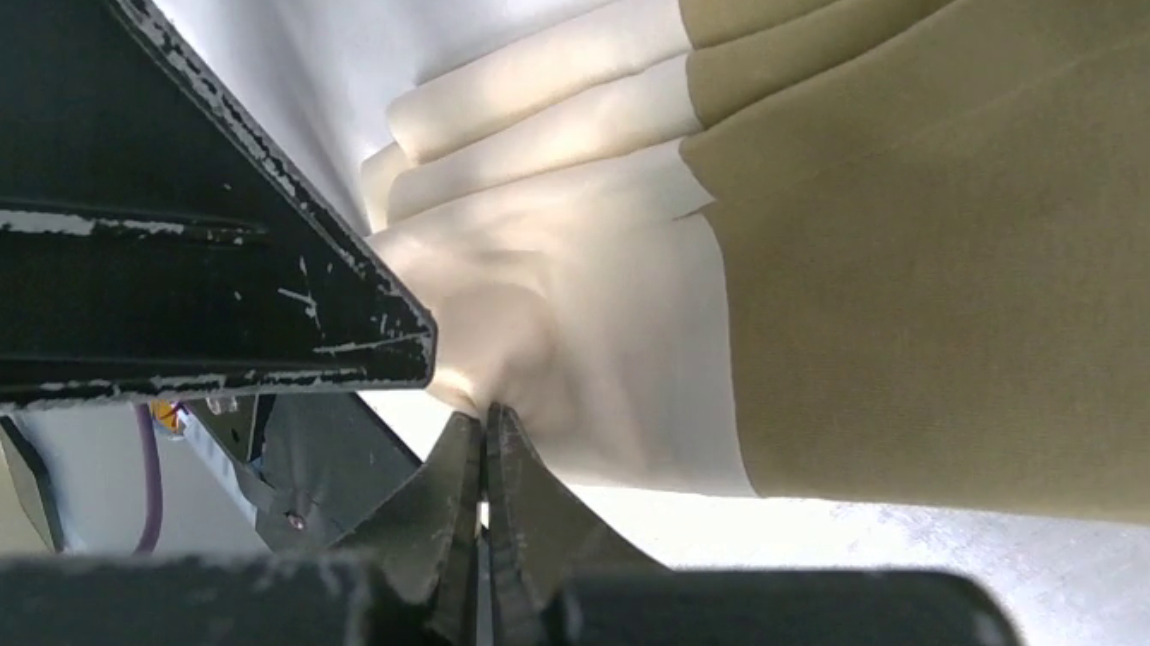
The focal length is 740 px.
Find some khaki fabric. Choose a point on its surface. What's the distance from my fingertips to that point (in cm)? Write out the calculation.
Where the fingertips would meet: pixel (491, 415), depth ≈ 14.9 cm
Khaki fabric: pixel (965, 211), depth ≈ 9.3 cm
Forward = object depth - fingertip depth = 9.3 - 14.9 = -5.6 cm
Right of the fingertips ≈ 6.1 cm
Down from the fingertips ≈ -3.3 cm
Straight-line distance = √(forward² + right² + down²) = √((-5.6)² + 6.1² + (-3.3)²) = 8.9 cm
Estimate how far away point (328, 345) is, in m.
0.11
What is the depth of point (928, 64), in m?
0.09
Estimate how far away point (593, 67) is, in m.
0.12
